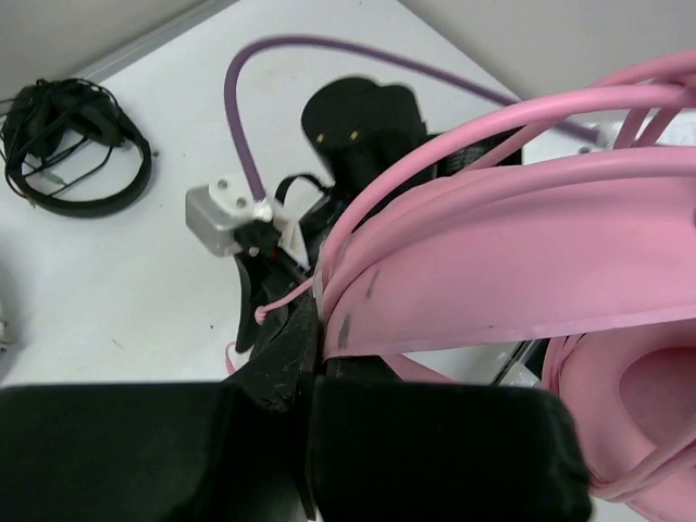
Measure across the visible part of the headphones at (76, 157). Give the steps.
Actual span ≈ 17.5 cm
Endpoints: (76, 78), (76, 216)
Span in the image = 216 - 78 = 138 px
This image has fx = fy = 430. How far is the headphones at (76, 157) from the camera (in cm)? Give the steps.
Depth = focal length · actual span / span in the image = 430 · 17.5 / 138 = 54.5 cm
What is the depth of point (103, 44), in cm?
63.7
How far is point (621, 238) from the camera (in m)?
0.084
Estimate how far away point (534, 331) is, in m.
0.082
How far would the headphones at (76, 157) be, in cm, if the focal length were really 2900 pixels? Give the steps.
Depth = focal length · actual span / span in the image = 2900 · 17.5 / 138 = 367.8 cm
